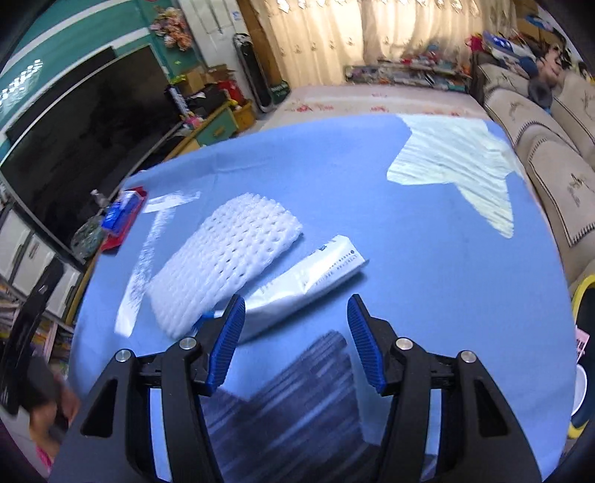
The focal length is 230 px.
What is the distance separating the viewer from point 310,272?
5.71 inches

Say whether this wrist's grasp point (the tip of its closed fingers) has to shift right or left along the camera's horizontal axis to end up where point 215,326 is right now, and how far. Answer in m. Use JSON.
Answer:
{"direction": "left", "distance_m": 0.035}

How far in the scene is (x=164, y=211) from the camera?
0.904 ft

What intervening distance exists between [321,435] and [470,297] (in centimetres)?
13.9

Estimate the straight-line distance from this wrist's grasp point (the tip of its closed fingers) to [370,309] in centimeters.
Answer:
5.3

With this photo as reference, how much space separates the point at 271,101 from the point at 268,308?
2378mm

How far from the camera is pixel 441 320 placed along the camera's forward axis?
0.126 metres

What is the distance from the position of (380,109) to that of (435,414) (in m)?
1.694

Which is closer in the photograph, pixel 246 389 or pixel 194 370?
pixel 194 370

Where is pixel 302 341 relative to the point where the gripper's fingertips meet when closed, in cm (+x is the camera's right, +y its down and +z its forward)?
(0.4, 3.0, 1.5)

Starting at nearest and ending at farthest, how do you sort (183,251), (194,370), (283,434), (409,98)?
1. (194,370)
2. (283,434)
3. (183,251)
4. (409,98)

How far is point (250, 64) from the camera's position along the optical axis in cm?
163.8

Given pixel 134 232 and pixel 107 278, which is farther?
pixel 134 232

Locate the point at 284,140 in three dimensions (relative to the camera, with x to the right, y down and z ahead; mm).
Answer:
(-13, -126, 260)

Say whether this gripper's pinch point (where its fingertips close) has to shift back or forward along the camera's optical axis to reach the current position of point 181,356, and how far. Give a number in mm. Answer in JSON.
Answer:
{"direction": "back", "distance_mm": 65}

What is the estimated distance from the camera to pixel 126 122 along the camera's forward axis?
1123mm

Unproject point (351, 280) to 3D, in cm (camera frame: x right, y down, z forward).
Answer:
(4.1, 2.7, 16.1)

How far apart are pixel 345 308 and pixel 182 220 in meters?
0.211

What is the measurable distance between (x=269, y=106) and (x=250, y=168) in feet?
7.161

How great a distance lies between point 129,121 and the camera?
114.8 cm

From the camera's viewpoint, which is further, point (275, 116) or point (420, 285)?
point (275, 116)

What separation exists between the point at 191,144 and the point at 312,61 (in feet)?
5.415

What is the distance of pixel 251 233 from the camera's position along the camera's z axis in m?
0.186

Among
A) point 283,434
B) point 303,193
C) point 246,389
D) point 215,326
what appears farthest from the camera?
point 303,193

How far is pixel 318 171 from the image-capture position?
0.758 feet

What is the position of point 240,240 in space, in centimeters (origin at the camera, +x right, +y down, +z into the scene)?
(-4.6, -0.2, 18.5)

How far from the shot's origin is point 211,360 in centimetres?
6.8
